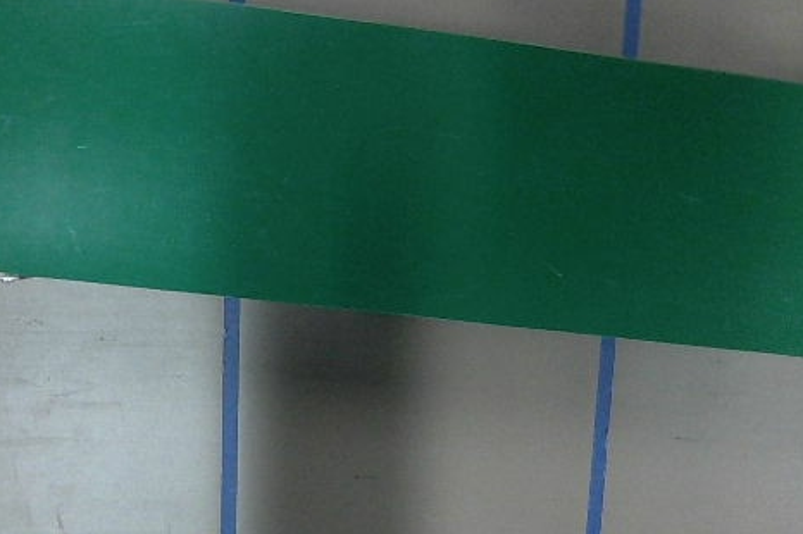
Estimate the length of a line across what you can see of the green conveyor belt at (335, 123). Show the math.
Real size ~ 14.9 cm
Endpoints: (316, 304), (346, 21)
Size in pixels = sqrt((346 - 316)**2 + (304 - 21)**2) = 285 px
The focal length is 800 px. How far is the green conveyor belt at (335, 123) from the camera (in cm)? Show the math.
Distance from the camera = focal length * real size / size in pixels = 800 * 14.9 / 285 = 41.8 cm
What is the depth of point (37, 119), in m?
0.406
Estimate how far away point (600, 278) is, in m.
0.440
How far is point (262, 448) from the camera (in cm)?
50.5
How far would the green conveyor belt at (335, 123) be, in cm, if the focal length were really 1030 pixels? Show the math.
Distance from the camera = focal length * real size / size in pixels = 1030 * 14.9 / 285 = 53.8 cm
